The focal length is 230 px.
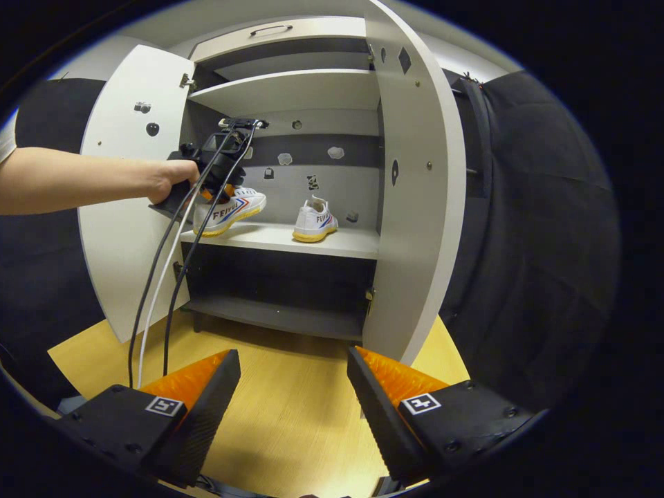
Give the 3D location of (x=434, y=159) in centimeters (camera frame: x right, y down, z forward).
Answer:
(8.5, -8.0, 15.1)

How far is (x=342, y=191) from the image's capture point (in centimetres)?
64.1

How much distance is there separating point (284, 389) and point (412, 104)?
59.0 centimetres

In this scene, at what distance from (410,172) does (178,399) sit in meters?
0.282

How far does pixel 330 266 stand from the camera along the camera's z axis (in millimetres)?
708

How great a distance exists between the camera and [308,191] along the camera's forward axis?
652 mm

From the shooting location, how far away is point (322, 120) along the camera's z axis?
1.897ft

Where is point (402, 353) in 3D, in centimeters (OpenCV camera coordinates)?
(7.0, 10.7, 17.9)

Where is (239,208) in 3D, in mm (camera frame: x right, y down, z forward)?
(-190, -98, 426)

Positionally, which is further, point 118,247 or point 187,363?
point 187,363

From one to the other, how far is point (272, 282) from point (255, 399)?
408 mm

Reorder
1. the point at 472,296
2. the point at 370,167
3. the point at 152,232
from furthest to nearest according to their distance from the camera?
the point at 472,296 > the point at 370,167 > the point at 152,232

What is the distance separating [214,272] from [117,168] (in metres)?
0.538

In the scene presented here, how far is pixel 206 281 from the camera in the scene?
1.928 feet

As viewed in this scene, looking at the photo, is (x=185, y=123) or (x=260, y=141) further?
(x=260, y=141)

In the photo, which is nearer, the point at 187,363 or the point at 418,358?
the point at 187,363

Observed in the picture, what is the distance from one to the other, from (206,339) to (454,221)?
64.3 cm

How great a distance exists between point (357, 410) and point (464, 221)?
2.849 ft

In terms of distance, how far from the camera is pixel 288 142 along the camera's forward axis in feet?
2.001

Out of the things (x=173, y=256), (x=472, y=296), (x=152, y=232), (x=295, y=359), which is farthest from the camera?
(x=472, y=296)

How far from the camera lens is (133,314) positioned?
29.2 centimetres

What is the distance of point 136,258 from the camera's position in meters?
0.312

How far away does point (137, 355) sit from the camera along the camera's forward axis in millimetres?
341
